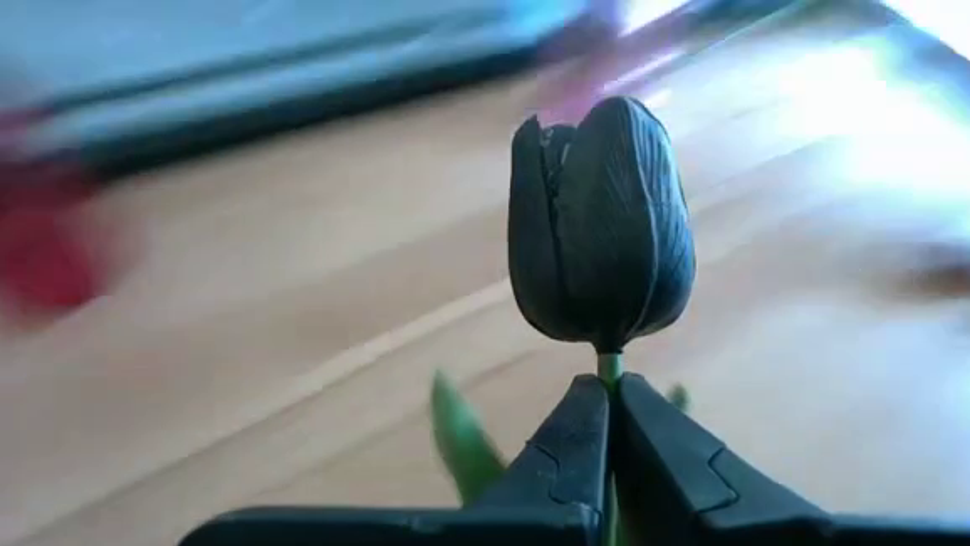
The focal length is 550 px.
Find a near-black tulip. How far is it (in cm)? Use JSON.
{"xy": [598, 217], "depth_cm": 10.2}
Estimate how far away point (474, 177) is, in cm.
33.5
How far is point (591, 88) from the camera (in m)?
0.36
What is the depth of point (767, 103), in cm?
45.6
